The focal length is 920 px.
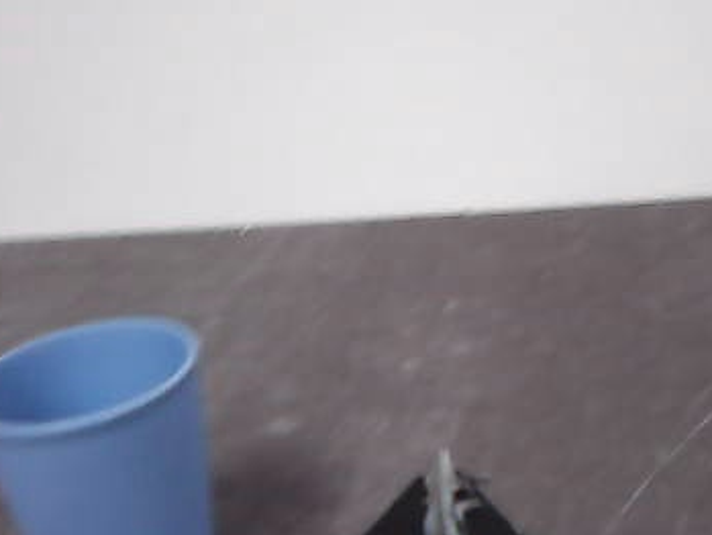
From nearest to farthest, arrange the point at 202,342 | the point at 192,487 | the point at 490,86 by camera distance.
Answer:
the point at 192,487
the point at 202,342
the point at 490,86

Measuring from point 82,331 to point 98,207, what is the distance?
0.474m

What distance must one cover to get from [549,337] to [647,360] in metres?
0.064

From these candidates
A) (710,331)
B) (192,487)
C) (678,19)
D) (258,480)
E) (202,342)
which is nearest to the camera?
(192,487)

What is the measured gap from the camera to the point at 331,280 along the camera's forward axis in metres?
0.673

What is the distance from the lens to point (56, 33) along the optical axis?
30.62 inches

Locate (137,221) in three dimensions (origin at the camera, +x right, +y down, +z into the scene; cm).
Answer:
(-18.9, -3.9, 83.0)

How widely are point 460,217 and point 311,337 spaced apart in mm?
227

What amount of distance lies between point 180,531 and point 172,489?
2.1cm

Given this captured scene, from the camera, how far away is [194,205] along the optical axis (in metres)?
0.815

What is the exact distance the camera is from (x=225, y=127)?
78.1 cm

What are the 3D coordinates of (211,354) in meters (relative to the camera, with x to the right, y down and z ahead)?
(-0.090, 0.055, 0.586)

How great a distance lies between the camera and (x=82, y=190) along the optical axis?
82.9 cm

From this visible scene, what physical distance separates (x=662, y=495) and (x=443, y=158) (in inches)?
16.45

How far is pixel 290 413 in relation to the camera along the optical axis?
502 millimetres

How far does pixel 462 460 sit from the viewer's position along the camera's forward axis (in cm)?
43.6

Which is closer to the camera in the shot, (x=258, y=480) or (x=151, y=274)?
(x=258, y=480)

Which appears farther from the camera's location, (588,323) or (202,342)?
(202,342)

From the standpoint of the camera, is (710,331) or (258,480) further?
(710,331)

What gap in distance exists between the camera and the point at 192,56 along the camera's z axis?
76.3 cm

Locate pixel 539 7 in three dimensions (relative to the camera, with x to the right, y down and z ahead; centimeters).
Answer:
(13.9, -19.6, 69.7)

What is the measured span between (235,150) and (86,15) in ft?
0.497

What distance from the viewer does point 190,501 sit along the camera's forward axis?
1.143 ft
